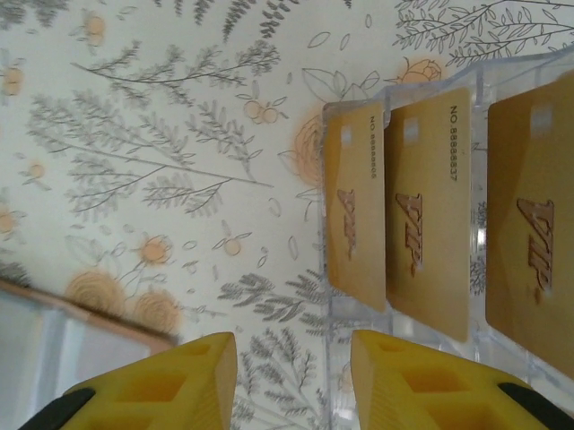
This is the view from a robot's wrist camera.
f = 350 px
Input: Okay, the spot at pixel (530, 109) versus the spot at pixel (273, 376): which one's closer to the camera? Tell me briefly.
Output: The spot at pixel (530, 109).
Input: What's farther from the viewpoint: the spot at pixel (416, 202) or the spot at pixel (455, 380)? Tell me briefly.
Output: The spot at pixel (416, 202) is further.
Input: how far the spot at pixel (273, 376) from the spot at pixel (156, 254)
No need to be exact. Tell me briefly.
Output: Best guess: 100 mm.
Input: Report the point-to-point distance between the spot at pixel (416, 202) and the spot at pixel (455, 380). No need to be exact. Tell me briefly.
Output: Somewhere around 77 mm.
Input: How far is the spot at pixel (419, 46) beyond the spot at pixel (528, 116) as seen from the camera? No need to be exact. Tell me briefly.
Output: 65 mm.
